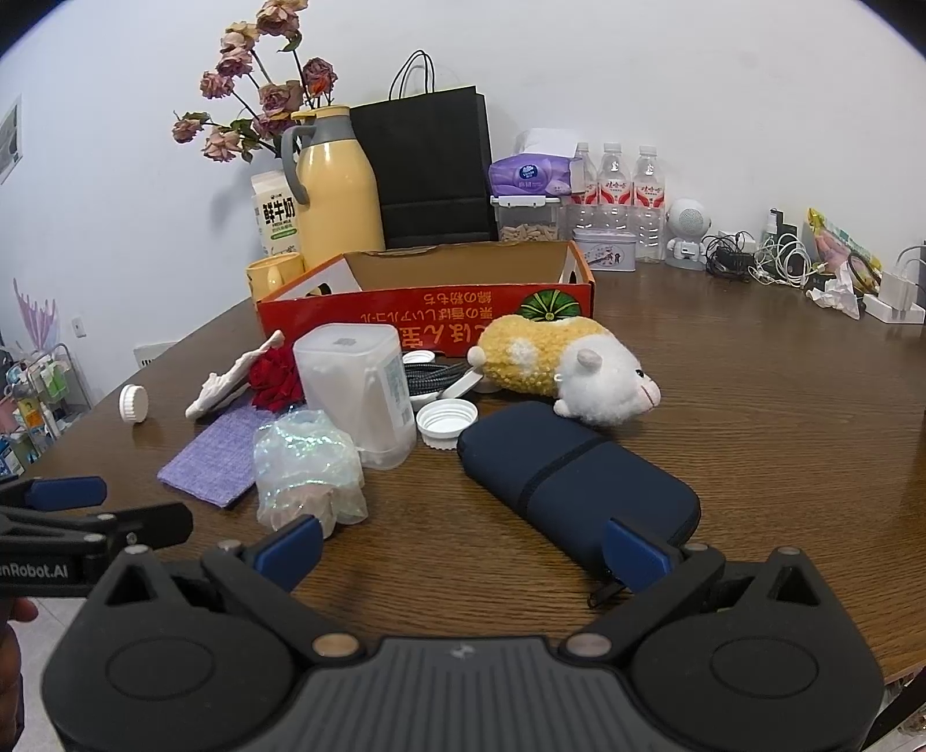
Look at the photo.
**Would you mind estimating how wide the plush hamster at column 573, row 361 is?**
approx. 6 cm

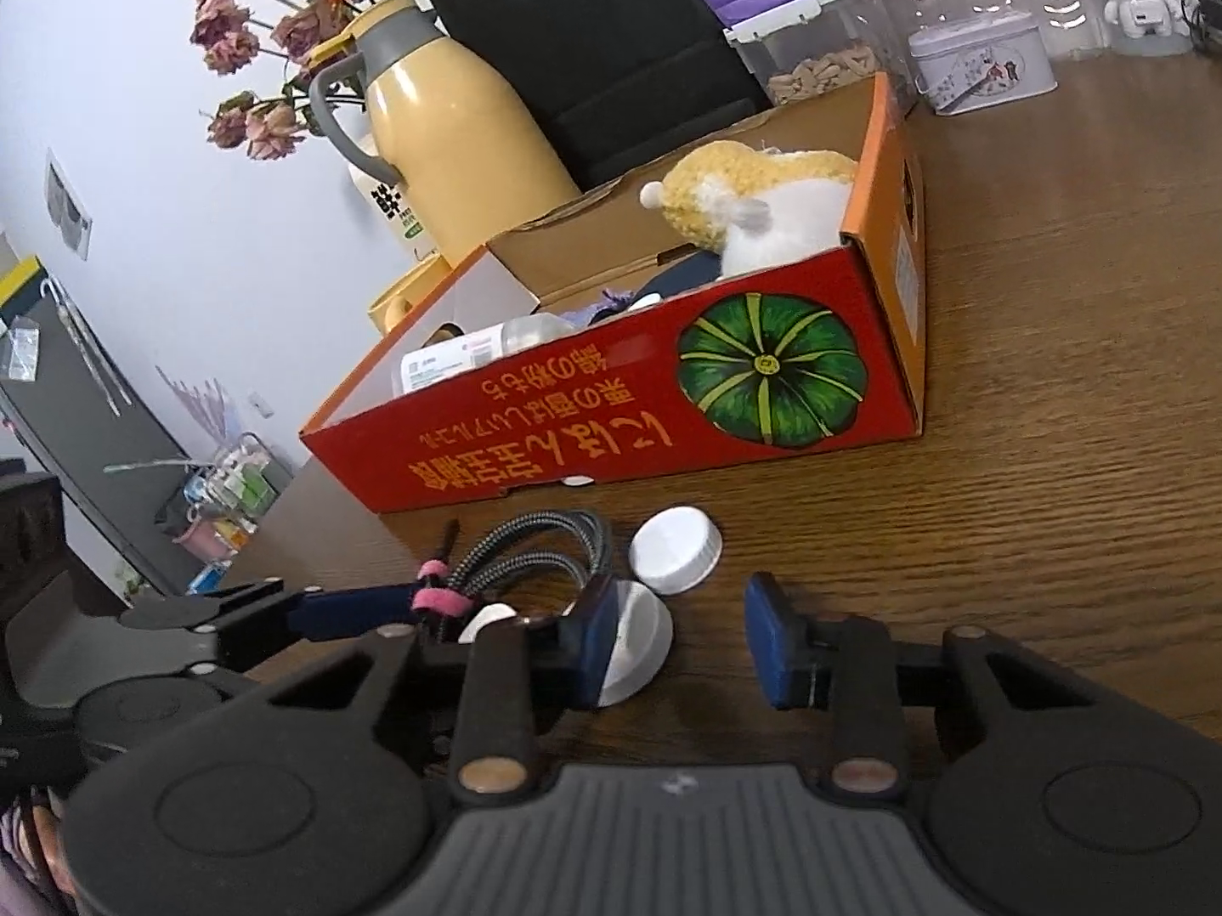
**Would you mind estimating how wide the round white cap at column 677, row 546 is?**
approx. 3 cm

